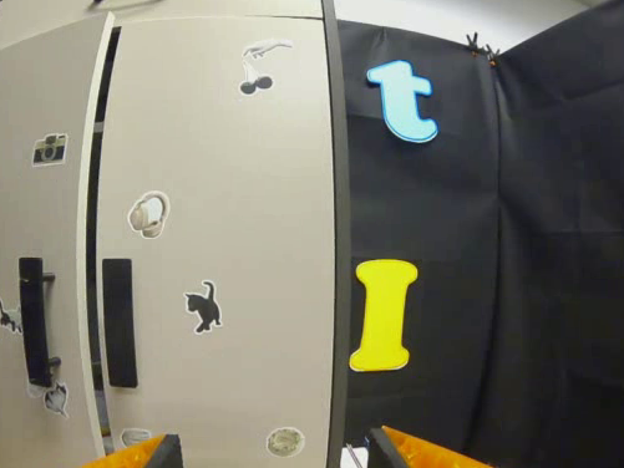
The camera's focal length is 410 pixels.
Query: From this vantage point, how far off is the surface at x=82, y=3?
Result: 40.3 cm
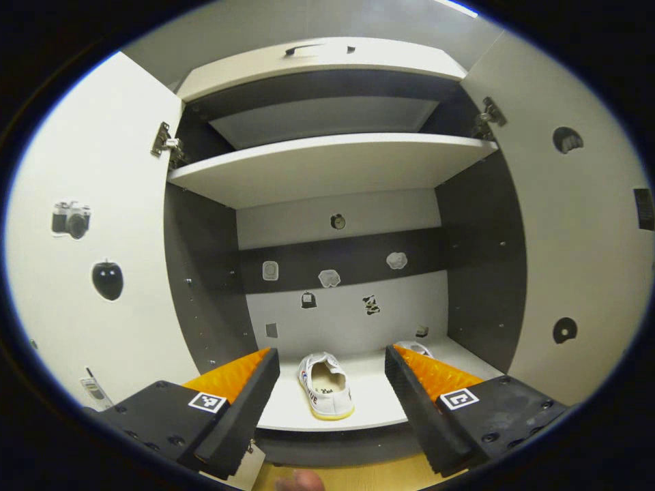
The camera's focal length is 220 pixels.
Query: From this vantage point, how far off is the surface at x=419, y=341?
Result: 47.7 cm
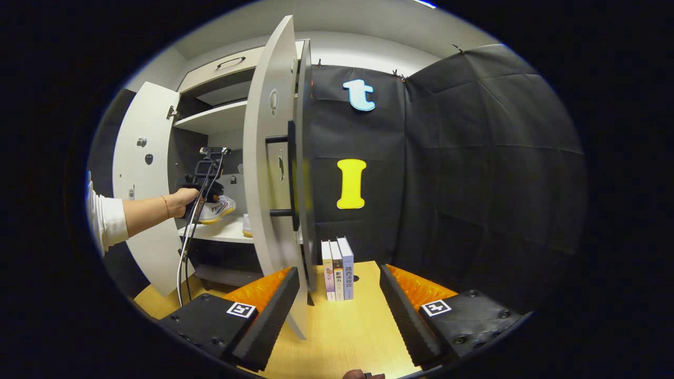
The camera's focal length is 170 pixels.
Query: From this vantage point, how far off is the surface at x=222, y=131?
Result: 59.9 cm
